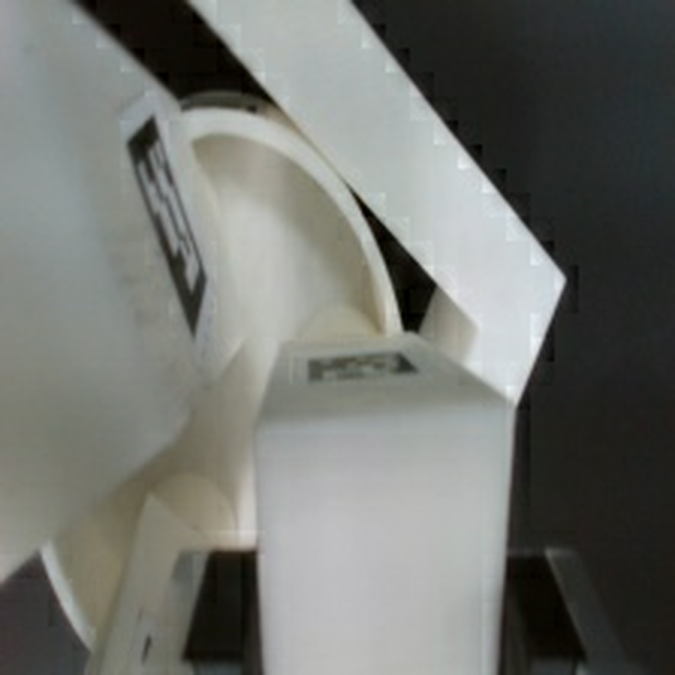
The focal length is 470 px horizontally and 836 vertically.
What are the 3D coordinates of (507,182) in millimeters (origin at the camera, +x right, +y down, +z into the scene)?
(56, -29, 162)

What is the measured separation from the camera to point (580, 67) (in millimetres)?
160

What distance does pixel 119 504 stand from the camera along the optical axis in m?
0.145

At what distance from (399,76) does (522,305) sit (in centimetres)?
5.4

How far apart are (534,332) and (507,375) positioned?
1.1 cm

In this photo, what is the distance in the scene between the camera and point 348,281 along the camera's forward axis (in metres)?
0.144

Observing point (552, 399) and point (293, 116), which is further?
point (552, 399)

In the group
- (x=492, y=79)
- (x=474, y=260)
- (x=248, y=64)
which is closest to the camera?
(x=248, y=64)

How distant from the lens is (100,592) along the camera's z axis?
137 millimetres

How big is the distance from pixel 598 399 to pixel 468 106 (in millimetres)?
88

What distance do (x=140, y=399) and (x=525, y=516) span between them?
0.166 metres

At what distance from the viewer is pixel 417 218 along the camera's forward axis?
12.7 centimetres

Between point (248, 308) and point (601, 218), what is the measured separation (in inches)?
4.97

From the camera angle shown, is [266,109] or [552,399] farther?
[552,399]

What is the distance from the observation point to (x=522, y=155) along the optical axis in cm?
16.2

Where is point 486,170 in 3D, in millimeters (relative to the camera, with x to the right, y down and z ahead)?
(49, -31, 160)

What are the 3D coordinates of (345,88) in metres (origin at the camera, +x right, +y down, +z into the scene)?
(0.001, -0.033, 0.116)

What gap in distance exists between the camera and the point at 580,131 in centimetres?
16.4

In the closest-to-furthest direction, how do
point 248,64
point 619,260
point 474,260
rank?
point 248,64
point 474,260
point 619,260

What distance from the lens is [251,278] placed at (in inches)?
5.59

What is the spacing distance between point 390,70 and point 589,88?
0.085 metres

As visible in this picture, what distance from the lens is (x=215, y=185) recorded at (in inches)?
5.26

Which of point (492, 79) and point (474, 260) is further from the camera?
point (492, 79)
